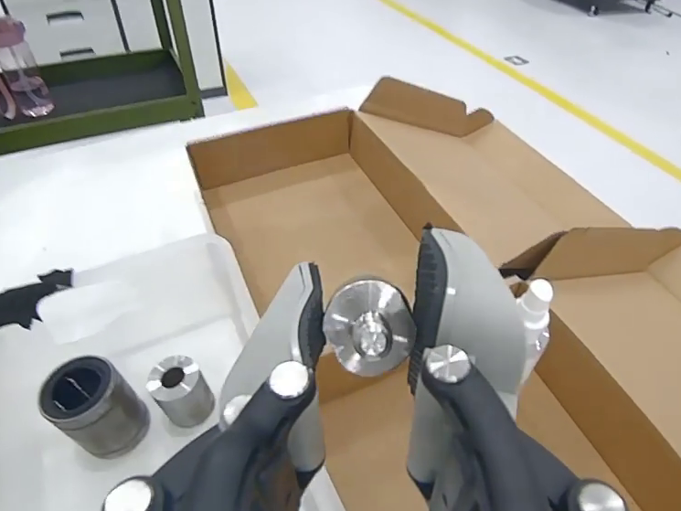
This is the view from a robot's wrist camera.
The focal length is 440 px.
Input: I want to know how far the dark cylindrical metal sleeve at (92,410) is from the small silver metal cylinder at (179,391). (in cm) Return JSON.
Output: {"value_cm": 6}
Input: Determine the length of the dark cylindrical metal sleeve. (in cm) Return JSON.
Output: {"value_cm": 8}
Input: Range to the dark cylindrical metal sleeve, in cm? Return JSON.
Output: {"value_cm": 29}
